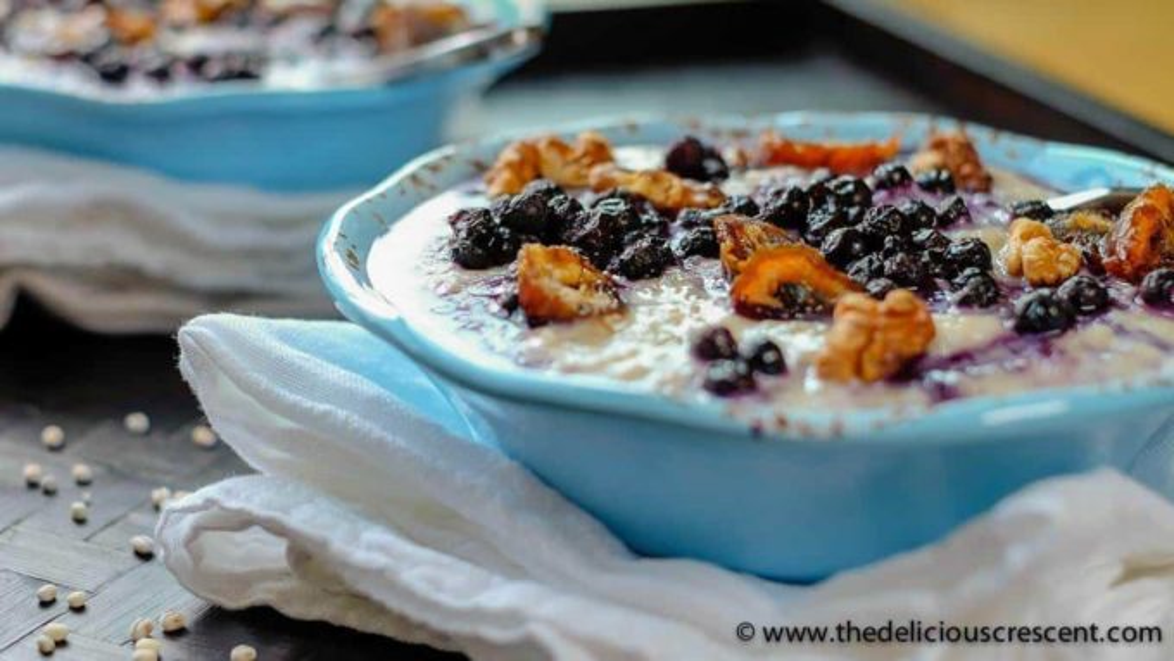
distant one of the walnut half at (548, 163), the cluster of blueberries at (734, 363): the walnut half
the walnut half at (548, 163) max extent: 3 centimetres
